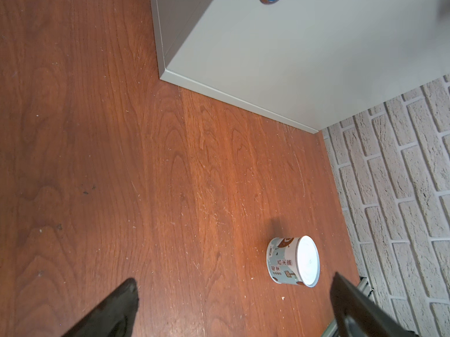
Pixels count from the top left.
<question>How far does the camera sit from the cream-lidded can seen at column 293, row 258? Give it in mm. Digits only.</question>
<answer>314</answer>
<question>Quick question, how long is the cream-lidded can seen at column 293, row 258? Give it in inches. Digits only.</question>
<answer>3.7</answer>
